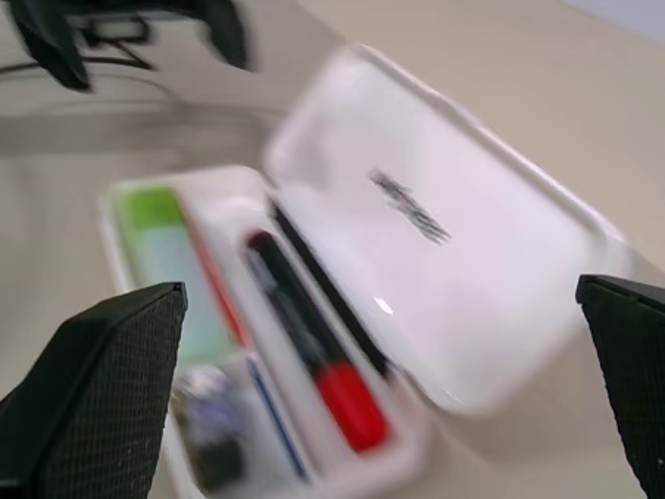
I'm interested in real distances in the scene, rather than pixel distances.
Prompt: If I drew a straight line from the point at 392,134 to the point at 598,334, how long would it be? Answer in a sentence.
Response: That's roughly 20.2 cm.

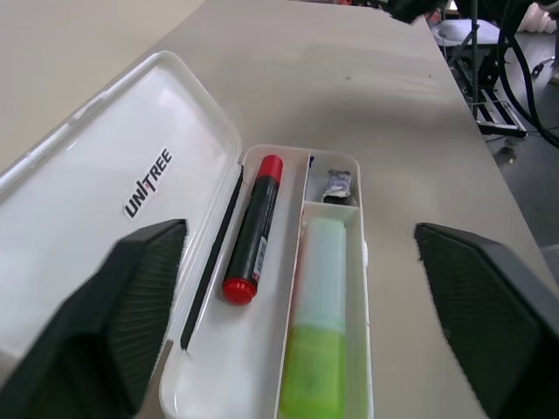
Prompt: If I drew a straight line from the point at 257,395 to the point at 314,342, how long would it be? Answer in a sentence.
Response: That's roughly 3.6 cm.

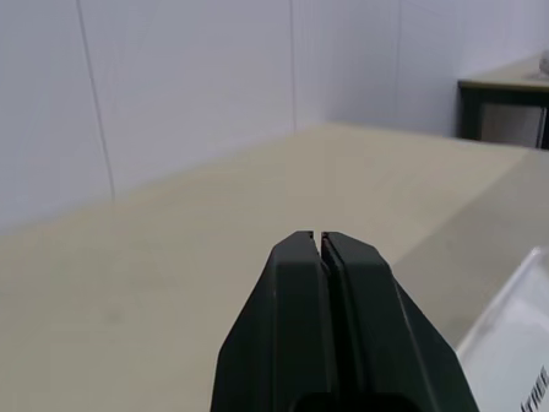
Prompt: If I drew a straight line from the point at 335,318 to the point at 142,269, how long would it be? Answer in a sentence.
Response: That's roughly 39.2 cm.

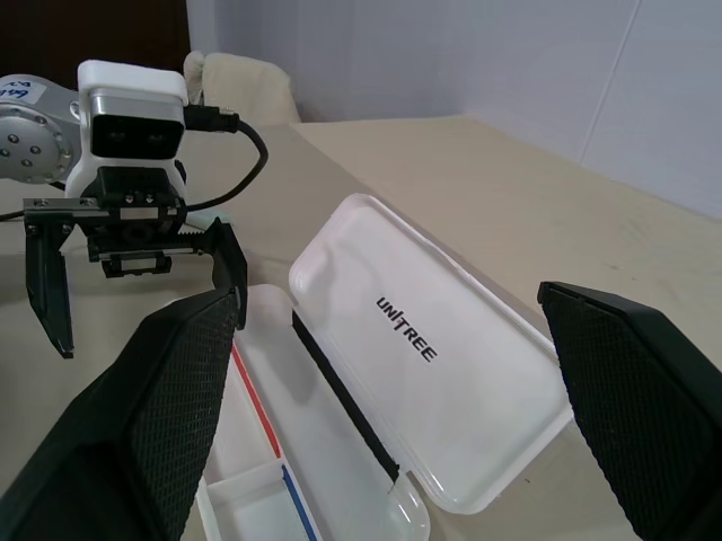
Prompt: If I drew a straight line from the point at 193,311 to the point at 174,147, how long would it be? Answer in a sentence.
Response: That's roughly 19.3 cm.

